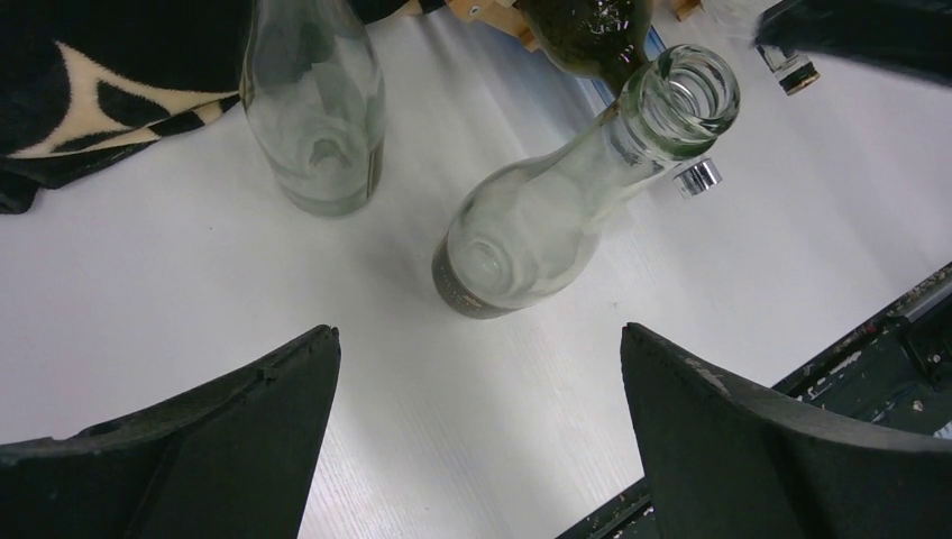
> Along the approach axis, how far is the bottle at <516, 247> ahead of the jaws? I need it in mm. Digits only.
85
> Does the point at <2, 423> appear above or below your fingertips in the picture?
below
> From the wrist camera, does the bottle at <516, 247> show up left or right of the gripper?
right
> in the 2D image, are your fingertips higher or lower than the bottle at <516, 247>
lower
